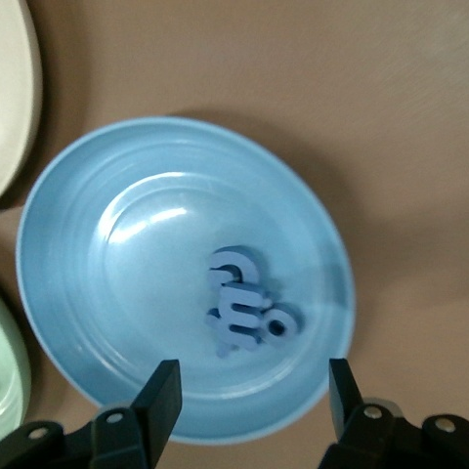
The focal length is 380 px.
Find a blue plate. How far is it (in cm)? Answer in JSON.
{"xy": [128, 214], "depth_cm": 22.5}
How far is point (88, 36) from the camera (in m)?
0.204
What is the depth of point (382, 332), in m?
0.224
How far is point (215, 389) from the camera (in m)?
0.247
